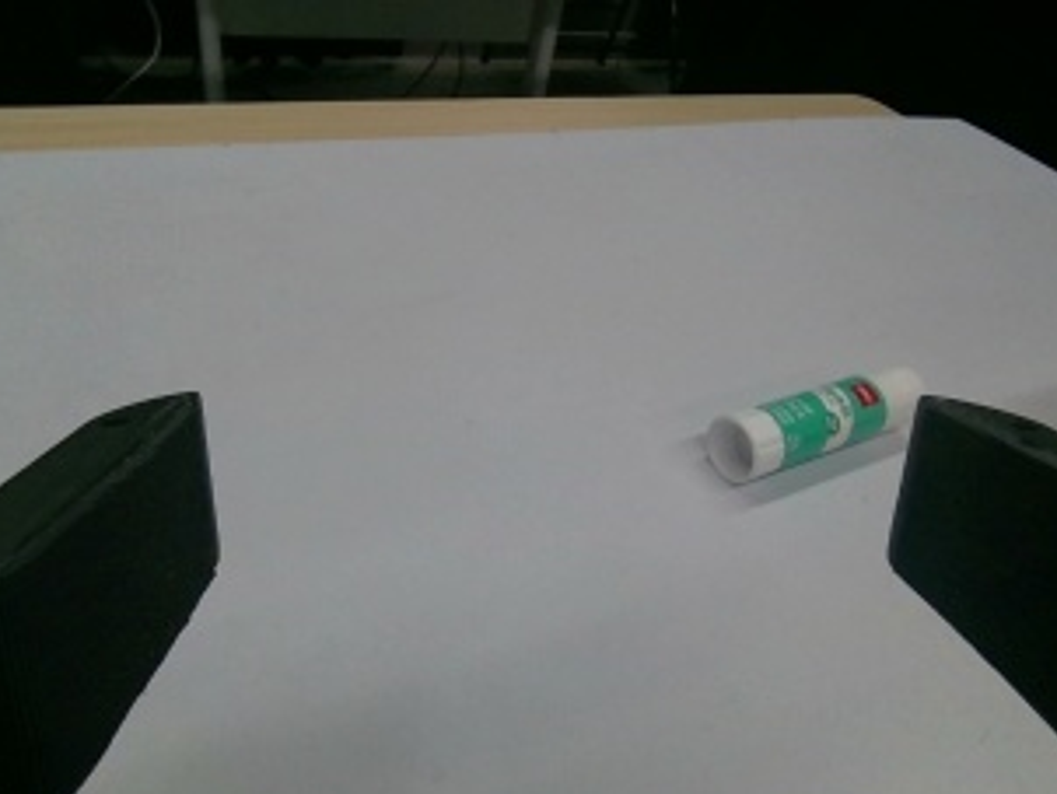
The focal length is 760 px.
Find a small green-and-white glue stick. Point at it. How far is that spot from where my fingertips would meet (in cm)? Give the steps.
Where the fingertips would meet: at (572, 433), depth ~ 11.2 cm
Small green-and-white glue stick: at (810, 421), depth ~ 28.0 cm
Ahead = object depth - fingertip depth = 28.0 - 11.2 = 16.8 cm
Right of the fingertips ~ 10.3 cm
Down from the fingertips ~ -0.2 cm
Distance = sqrt(ahead**2 + right**2 + down**2) = sqrt(16.8**2 + 10.3**2 + (-0.2)**2) = 19.7 cm
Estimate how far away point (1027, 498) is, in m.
0.081
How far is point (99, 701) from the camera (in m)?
0.071
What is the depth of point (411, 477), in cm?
25.8
